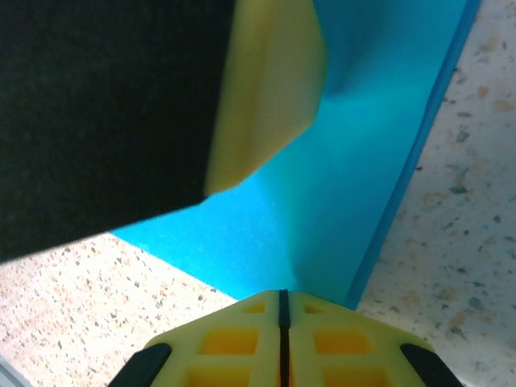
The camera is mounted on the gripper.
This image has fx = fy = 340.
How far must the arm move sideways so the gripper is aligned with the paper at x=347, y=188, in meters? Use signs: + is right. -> +0.015
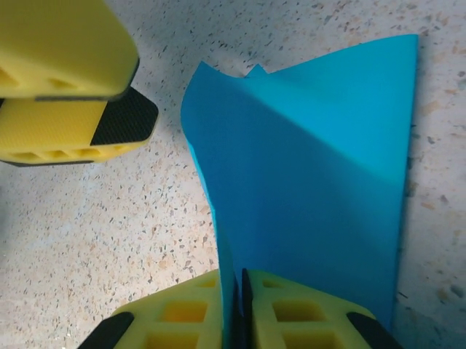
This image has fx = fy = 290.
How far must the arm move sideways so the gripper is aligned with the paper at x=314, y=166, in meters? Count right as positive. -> +0.026
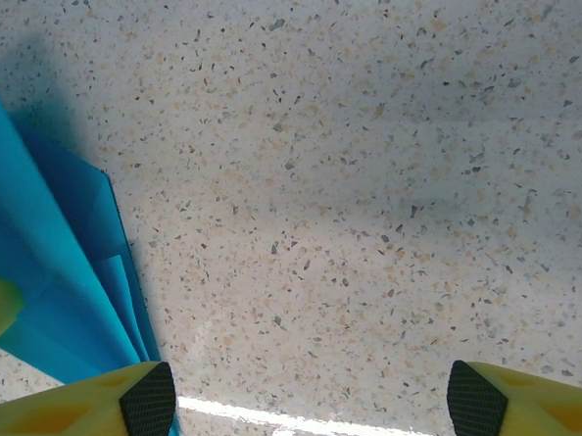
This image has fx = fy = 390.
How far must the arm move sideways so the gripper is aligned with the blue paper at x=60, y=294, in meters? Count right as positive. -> -0.128
